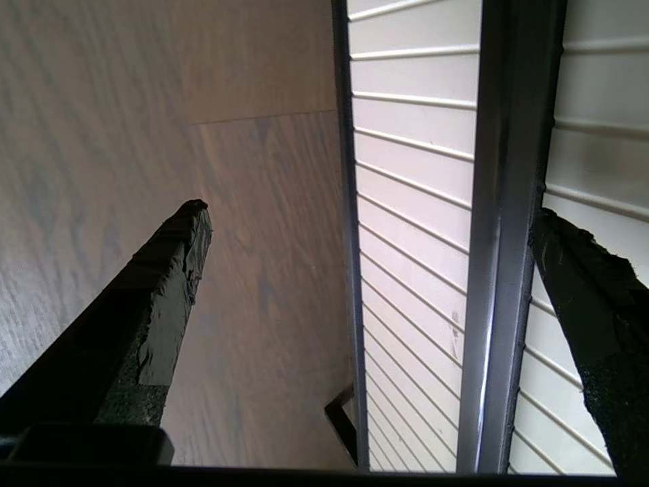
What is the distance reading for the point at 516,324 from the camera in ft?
0.517

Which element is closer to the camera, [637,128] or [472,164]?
[637,128]

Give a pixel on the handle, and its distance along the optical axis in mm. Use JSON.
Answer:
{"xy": [503, 237], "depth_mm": 152}

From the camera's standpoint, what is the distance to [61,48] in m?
0.303

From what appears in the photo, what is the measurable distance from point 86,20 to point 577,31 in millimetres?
315

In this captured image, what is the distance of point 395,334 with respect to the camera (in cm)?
27.0

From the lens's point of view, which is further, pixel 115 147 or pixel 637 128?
pixel 115 147

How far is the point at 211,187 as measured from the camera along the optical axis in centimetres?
37.5

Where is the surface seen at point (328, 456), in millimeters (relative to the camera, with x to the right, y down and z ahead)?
(5, 269, 546)

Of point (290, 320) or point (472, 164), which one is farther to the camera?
point (290, 320)

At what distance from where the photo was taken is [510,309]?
0.158m

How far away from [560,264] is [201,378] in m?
0.398

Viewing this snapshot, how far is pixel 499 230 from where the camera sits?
15.3cm

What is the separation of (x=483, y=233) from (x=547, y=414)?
0.071 meters

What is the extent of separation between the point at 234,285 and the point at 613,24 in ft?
1.175

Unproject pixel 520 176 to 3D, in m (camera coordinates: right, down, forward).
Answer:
(0.064, -0.022, 0.141)

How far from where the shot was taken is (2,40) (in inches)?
11.41

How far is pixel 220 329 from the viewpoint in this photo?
0.426 m
